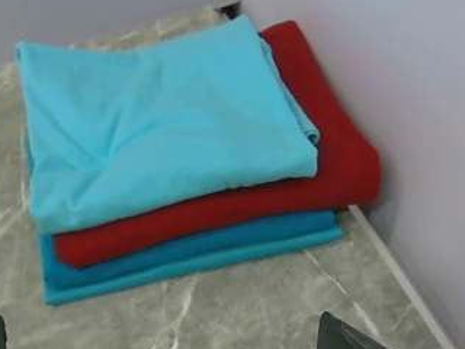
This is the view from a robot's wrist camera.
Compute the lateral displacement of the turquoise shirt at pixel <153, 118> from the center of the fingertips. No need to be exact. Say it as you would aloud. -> Left by sixteen millimetres.
